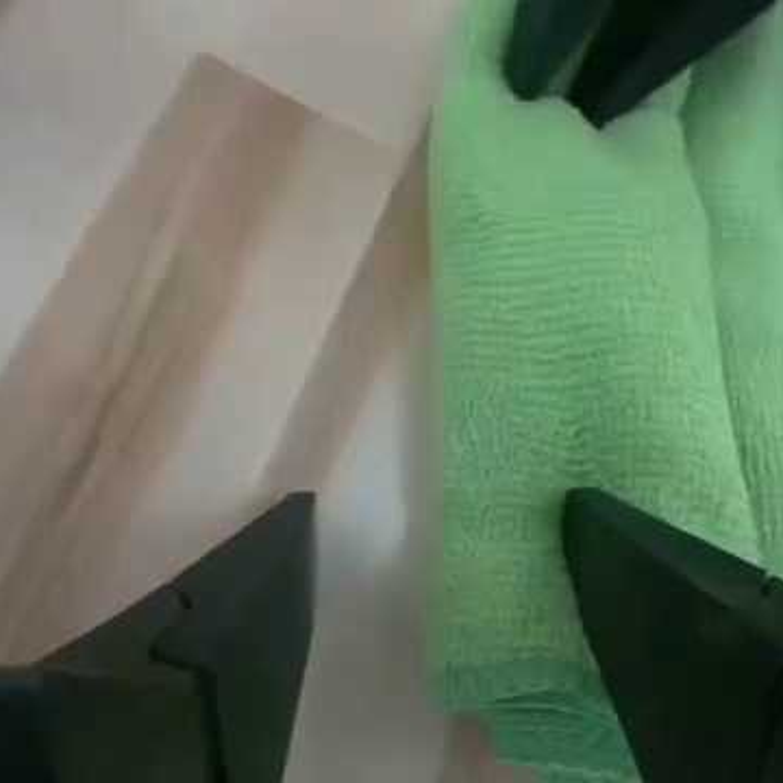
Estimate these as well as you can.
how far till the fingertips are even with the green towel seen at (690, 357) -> Around 0.7 inches forward.
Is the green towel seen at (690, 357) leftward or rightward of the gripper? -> Right, as far as I can tell.
